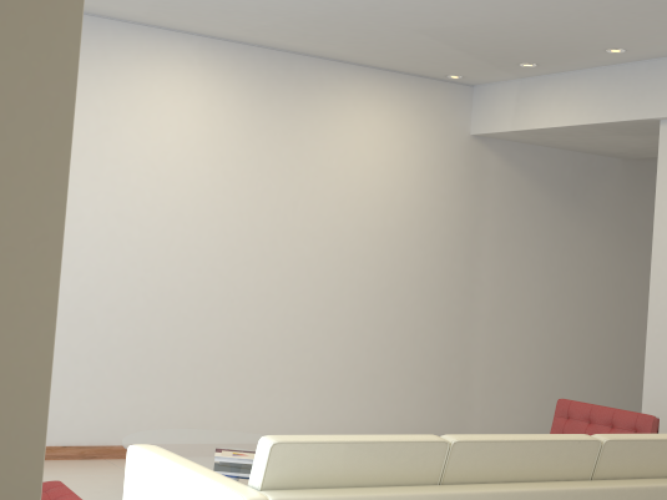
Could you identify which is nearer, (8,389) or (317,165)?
(8,389)

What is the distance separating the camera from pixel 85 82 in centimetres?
775

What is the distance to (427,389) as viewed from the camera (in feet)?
31.4

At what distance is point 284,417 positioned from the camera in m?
8.78

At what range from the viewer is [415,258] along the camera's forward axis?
946 centimetres

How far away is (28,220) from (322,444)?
2.37 m

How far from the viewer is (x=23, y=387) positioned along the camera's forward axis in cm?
164

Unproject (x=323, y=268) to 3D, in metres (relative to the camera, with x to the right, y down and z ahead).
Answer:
(-0.08, 0.15, 8.94)

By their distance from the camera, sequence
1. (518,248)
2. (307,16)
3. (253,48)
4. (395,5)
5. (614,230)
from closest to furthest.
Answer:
(395,5)
(307,16)
(253,48)
(518,248)
(614,230)

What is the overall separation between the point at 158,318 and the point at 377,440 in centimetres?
440

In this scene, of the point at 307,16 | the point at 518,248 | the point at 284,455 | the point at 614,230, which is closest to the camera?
the point at 284,455

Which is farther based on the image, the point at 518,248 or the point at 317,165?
the point at 518,248

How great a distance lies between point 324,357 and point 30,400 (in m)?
7.36

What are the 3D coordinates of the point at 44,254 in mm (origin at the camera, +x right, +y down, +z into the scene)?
(-441, 8, 1653)

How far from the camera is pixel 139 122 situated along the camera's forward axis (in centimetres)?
799

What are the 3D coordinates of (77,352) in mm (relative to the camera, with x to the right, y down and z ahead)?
(-1824, 733, 7778)

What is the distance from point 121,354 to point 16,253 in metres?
6.48

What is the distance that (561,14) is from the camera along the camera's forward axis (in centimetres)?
699

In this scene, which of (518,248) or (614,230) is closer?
(518,248)

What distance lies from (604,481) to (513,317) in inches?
216

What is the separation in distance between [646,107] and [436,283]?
235 cm

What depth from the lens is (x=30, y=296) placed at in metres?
1.64

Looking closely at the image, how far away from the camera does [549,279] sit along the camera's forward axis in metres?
10.3
